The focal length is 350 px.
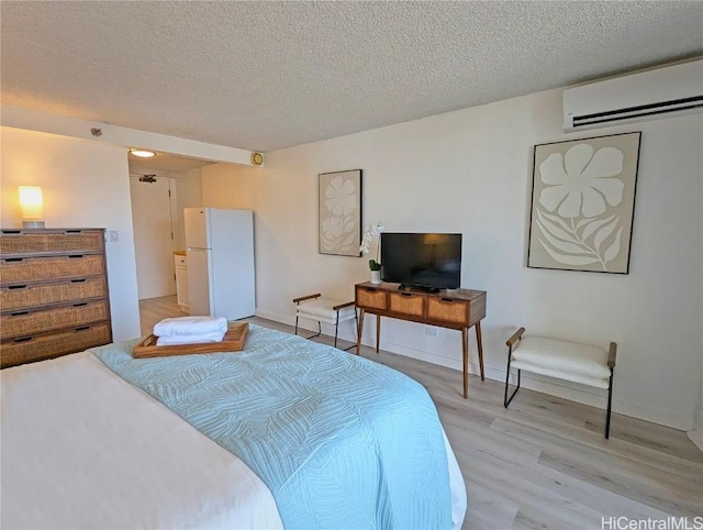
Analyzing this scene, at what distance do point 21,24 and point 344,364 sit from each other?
233cm

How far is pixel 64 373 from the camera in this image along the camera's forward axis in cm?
153

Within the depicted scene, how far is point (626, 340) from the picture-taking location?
8.02 ft

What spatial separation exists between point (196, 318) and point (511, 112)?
278cm

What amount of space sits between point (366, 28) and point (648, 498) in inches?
108

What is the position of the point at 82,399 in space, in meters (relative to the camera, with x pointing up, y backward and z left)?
(-0.50, -1.30, 1.01)

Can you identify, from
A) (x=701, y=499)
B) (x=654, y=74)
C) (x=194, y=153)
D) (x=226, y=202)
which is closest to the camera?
(x=701, y=499)

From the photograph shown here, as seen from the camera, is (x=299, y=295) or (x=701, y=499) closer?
(x=701, y=499)

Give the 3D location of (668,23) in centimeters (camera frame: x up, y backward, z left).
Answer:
(121, -174, -160)

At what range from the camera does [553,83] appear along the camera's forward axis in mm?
2463

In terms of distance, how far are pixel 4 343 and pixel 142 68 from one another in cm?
243

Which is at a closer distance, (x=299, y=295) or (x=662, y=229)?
(x=662, y=229)

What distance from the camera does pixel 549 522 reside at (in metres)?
1.59

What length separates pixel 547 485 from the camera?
5.96 feet

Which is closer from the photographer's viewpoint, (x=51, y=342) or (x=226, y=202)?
(x=51, y=342)

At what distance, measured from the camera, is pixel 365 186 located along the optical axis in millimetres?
3740

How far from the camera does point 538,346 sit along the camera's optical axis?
2.45m

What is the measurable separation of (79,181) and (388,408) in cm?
391

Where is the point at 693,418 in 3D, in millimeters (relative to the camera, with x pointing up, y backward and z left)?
(-992, -2240, -2215)

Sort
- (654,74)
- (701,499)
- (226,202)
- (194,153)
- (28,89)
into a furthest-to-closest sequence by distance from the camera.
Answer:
(226,202) → (194,153) → (28,89) → (654,74) → (701,499)

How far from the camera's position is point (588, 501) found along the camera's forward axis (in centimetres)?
171

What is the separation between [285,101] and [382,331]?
2402 millimetres

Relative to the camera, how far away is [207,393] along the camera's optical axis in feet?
4.40
